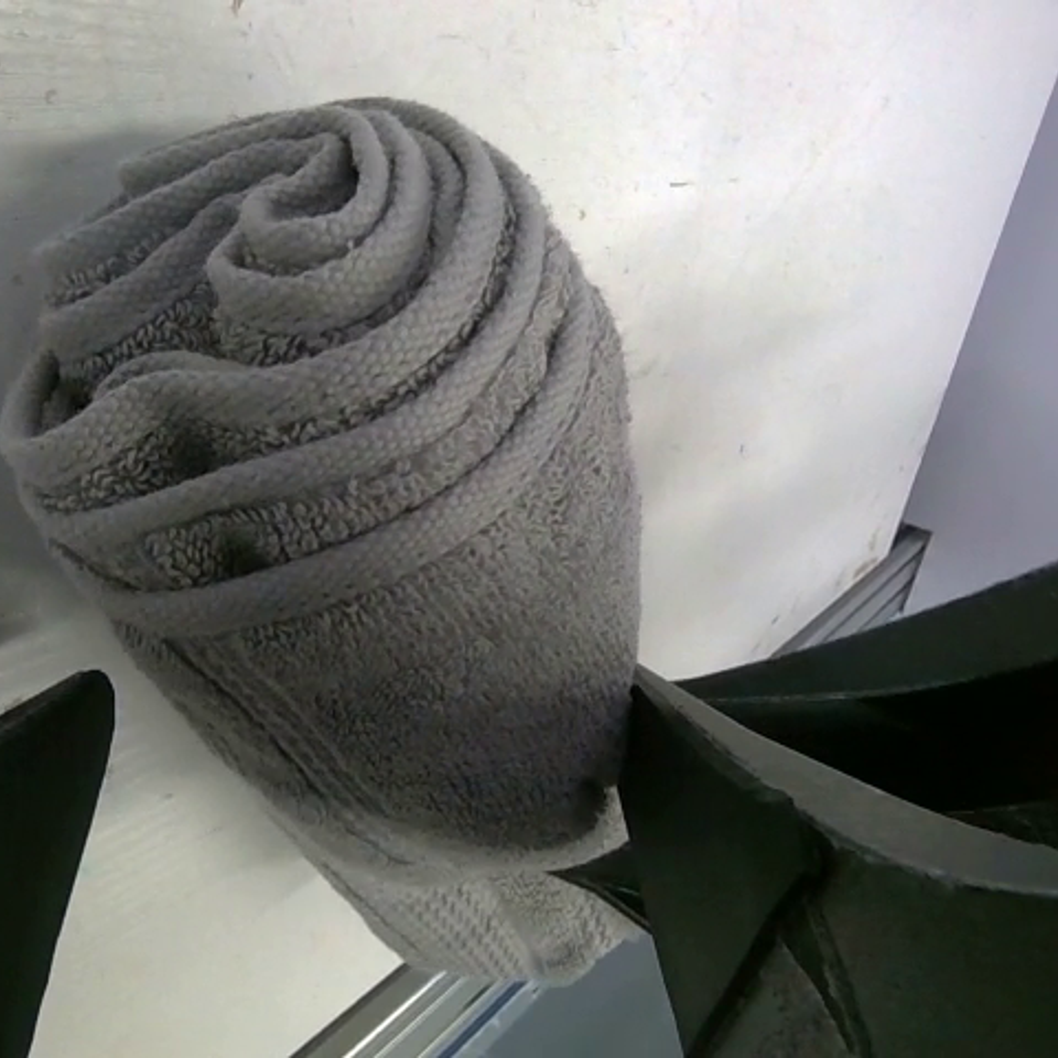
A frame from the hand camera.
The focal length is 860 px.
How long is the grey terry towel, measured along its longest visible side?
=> 116mm
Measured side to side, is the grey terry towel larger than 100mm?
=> No
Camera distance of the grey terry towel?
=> 94mm
